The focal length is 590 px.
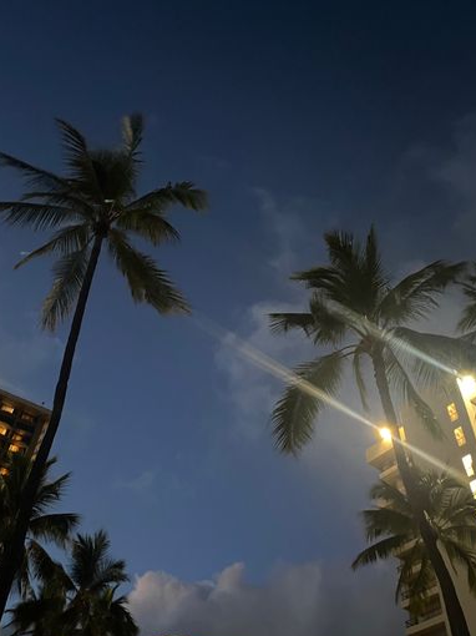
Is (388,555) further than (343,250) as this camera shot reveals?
Yes

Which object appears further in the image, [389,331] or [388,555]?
[388,555]

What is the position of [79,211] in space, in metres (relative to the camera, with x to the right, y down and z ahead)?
(-4.73, -3.18, 17.76)

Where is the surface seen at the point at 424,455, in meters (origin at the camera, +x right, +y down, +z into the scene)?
(16.09, 11.88, 50.70)

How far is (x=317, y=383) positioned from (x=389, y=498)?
9.97 m

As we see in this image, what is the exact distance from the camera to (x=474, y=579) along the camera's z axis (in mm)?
20300

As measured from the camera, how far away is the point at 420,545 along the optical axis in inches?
887

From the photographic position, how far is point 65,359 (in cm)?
1554

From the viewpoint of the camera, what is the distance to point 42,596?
31107 millimetres

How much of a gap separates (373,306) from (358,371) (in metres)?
2.17

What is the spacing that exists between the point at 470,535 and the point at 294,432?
33.9 feet

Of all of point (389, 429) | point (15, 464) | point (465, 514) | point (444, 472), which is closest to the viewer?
point (389, 429)

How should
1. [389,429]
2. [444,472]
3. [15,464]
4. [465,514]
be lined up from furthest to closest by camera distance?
[444,472] > [15,464] > [465,514] > [389,429]

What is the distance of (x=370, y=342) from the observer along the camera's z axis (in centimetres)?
1810

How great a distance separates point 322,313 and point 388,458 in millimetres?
45026

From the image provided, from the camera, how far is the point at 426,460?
49921 millimetres

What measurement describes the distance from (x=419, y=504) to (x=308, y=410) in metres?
3.89

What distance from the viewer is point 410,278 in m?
18.2

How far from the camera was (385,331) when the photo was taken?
18.2 m

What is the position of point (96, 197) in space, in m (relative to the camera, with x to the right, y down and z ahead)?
(-4.17, -3.55, 17.60)

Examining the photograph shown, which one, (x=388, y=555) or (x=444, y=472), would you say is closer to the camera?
(x=388, y=555)

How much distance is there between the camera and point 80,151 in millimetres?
17430

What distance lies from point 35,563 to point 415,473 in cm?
1947
